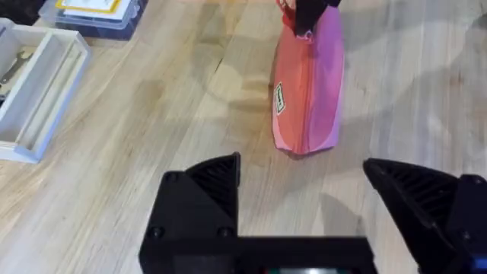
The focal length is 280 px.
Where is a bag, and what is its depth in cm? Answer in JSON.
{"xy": [308, 76], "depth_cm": 28.6}
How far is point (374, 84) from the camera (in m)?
0.394
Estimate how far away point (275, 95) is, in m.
0.348
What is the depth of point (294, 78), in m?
0.302
